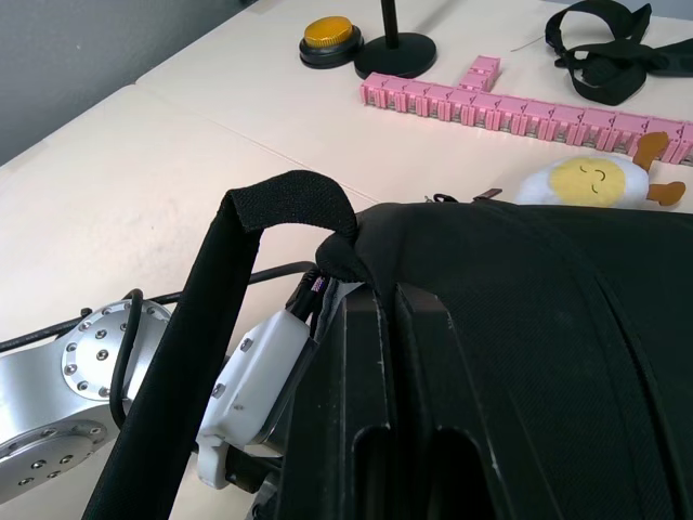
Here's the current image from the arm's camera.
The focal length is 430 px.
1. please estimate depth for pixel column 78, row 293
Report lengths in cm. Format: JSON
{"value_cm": 37.7}
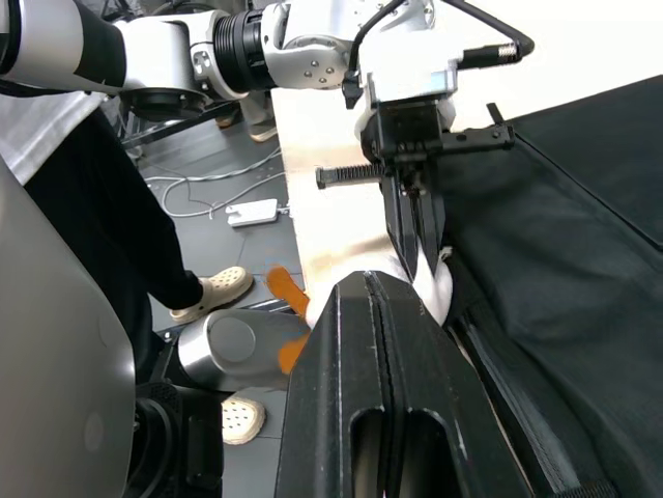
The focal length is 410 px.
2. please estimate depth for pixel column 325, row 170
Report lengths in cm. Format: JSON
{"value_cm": 27.4}
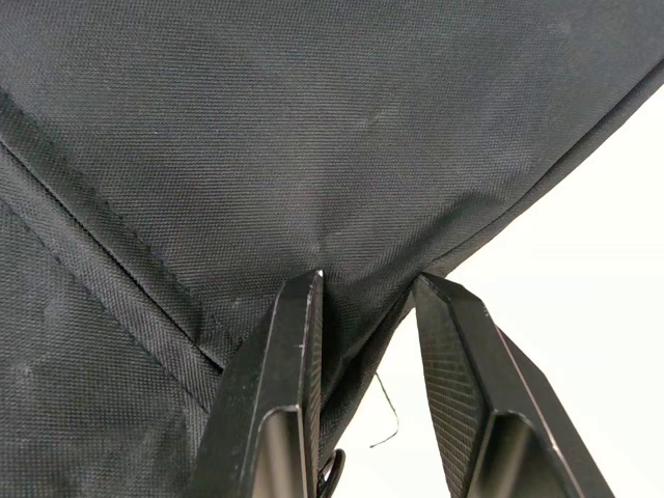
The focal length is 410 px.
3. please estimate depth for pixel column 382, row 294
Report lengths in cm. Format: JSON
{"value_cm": 9.8}
